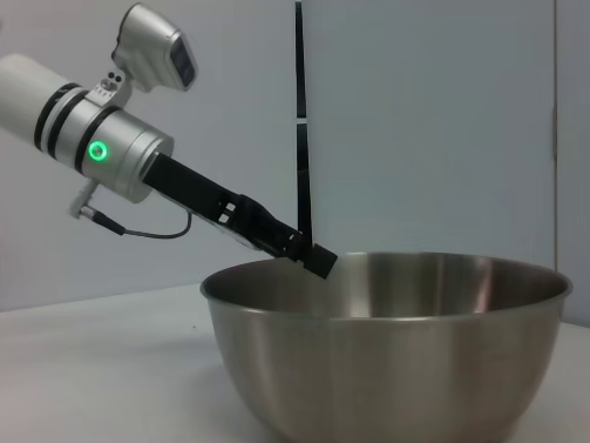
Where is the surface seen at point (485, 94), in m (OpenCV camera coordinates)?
(0.200, -0.134, 0.745)

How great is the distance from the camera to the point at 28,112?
49.6cm

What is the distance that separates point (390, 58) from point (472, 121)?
148 millimetres

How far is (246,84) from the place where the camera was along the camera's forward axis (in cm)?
96.5

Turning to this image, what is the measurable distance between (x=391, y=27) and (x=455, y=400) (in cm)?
57.9

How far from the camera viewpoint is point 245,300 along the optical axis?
510 mm

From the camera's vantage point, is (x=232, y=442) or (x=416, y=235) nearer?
(x=232, y=442)

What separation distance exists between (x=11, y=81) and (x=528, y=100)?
477mm

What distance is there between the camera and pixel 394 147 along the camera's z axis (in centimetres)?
86.8

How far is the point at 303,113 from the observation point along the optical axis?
102.6cm

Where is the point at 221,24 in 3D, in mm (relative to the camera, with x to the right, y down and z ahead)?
(-97, -260, 932)

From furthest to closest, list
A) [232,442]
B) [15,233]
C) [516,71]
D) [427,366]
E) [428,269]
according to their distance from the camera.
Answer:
[15,233] → [516,71] → [428,269] → [232,442] → [427,366]

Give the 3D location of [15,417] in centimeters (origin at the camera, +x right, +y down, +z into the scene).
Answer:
(-19.1, 13.4, 49.5)

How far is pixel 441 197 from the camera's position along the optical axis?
0.816m

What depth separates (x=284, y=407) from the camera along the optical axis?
0.393 meters

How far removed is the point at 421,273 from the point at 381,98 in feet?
1.237

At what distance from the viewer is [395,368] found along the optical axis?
358mm

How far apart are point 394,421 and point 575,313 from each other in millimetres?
392

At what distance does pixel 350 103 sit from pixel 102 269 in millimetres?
378

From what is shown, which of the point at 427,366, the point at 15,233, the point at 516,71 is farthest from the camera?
the point at 15,233

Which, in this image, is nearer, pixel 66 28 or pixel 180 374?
pixel 180 374

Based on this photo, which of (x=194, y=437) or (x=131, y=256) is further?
(x=131, y=256)

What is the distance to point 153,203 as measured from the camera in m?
0.907
